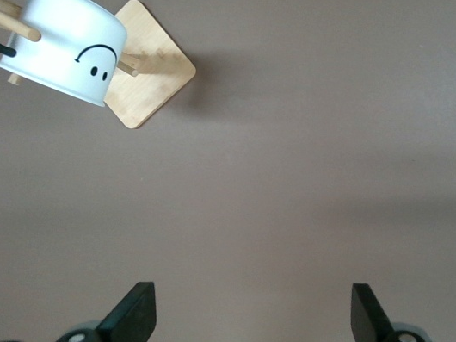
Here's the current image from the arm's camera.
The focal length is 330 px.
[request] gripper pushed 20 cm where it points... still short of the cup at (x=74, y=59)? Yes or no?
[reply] No
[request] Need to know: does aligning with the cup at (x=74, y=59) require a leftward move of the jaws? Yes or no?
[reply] Yes
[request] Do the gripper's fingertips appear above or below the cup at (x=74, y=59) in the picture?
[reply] Below
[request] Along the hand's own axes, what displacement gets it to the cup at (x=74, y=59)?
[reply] 17.2 cm to the left / 15.4 cm up / 15.0 cm forward
